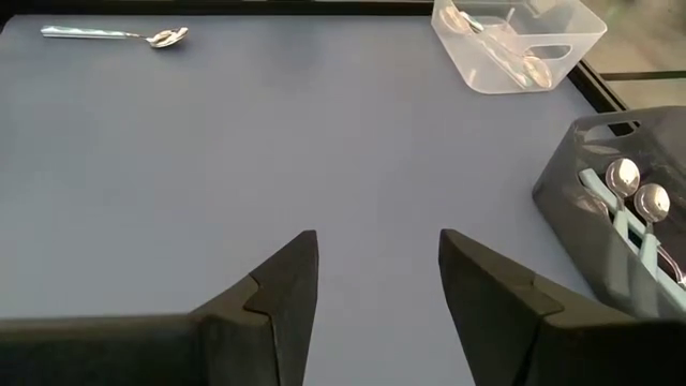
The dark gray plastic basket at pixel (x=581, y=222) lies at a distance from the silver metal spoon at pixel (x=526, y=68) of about 205 mm.
